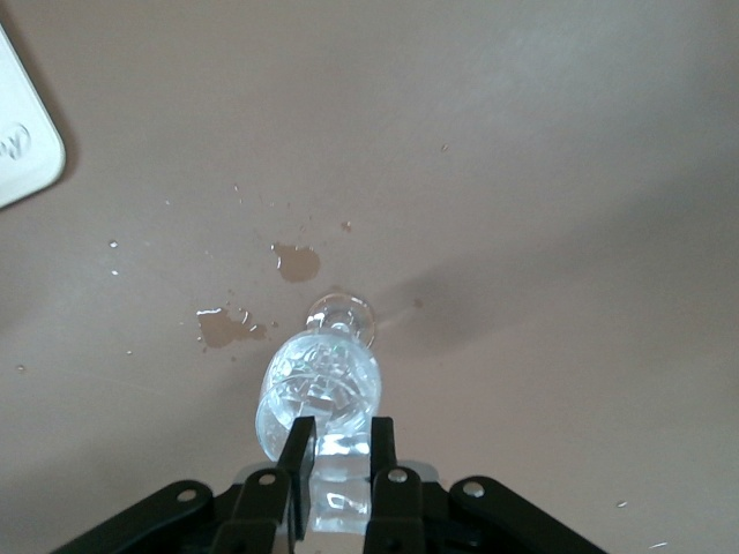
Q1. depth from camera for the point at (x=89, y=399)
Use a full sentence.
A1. The camera sees the point at (x=89, y=399) at a depth of 46.9 centimeters.

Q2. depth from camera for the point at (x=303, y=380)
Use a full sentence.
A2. The camera sees the point at (x=303, y=380) at a depth of 17.5 centimeters.

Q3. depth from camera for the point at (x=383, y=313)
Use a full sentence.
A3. The camera sees the point at (x=383, y=313) at a depth of 44.1 centimeters.

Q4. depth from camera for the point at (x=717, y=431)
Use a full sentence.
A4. The camera sees the point at (x=717, y=431) at a depth of 45.2 centimeters.

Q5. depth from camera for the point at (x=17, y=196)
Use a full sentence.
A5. The camera sees the point at (x=17, y=196) at a depth of 42.9 centimeters.

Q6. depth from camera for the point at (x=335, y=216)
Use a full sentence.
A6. The camera sees the point at (x=335, y=216) at a depth of 42.5 centimeters.

